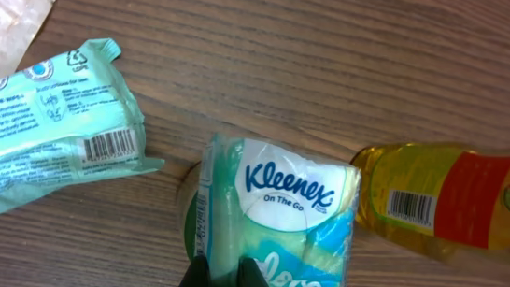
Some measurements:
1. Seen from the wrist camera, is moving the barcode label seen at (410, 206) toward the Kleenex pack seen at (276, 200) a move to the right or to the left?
left
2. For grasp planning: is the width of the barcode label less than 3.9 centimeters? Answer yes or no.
yes
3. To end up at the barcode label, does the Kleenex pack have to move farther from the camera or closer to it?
farther
